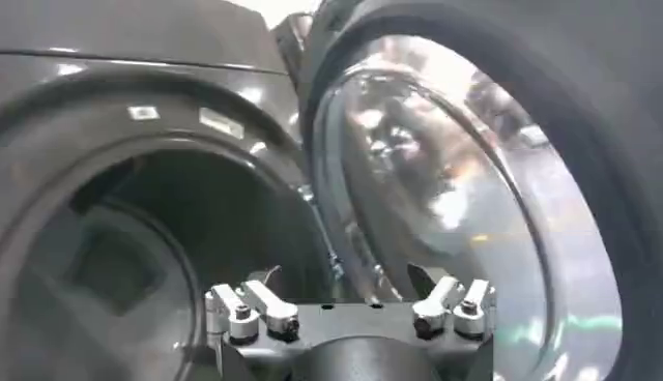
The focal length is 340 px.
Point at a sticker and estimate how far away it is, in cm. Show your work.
Location: (143, 113)
Endpoints: (130, 113), (157, 113)
Apparent size = 157 - 130 = 27 px
True size: about 3.2 cm
Distance = focal length * true size / apparent size = 340 * 3.2 / 27 = 40.3 cm
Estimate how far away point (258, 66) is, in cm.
61.8
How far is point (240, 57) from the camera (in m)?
0.586
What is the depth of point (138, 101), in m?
0.422
